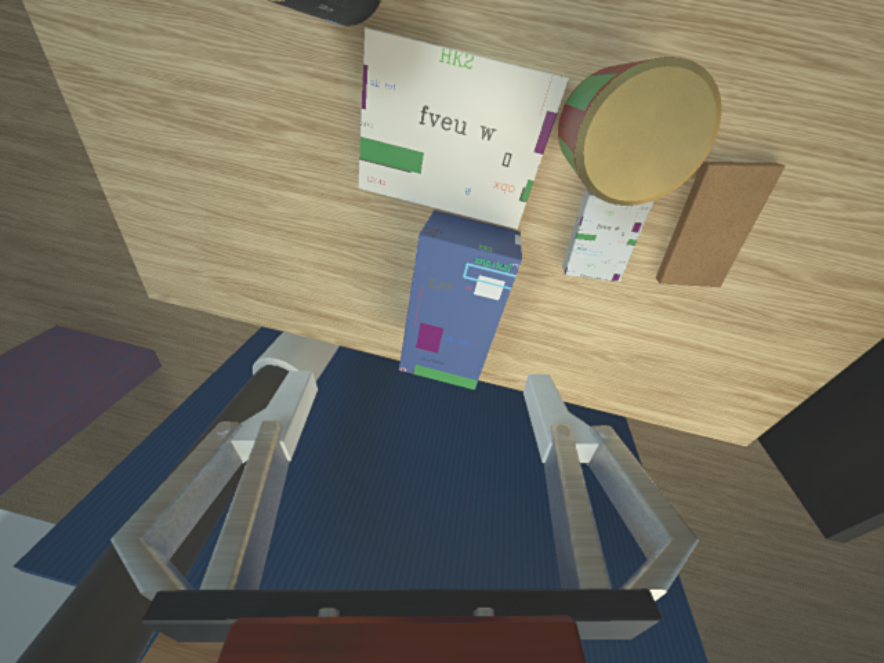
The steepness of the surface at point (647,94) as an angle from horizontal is 0 deg.
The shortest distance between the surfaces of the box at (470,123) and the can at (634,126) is 0.5 centimetres.
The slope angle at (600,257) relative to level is 0 deg.
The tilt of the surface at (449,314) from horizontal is 0 deg.
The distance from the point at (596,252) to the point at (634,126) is 14.3 centimetres.
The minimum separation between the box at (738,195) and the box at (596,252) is 3.4 centimetres.
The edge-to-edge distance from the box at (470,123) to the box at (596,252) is 4.9 centimetres.
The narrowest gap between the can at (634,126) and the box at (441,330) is 7.2 centimetres.
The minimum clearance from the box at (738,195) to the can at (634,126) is 5.1 centimetres.
